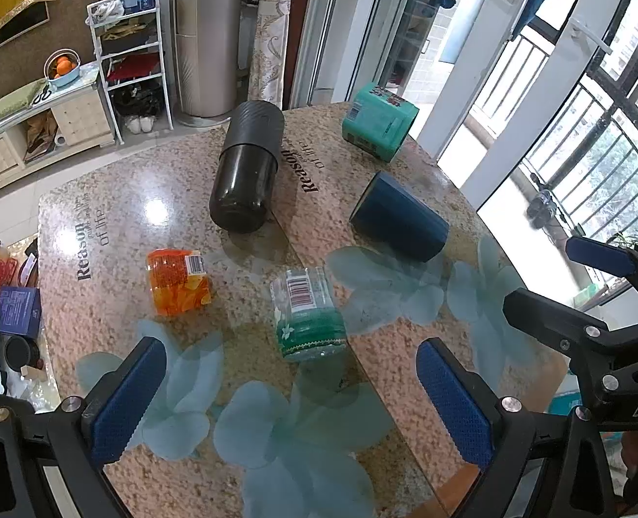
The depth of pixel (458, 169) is 178.0 cm.
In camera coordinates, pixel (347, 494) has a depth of 23.6 cm.
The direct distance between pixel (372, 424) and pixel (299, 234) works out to 23.6 cm.
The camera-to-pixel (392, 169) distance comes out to 46.3 cm.
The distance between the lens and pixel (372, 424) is 27.8 cm.
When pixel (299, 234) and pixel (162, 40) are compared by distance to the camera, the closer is pixel (299, 234).
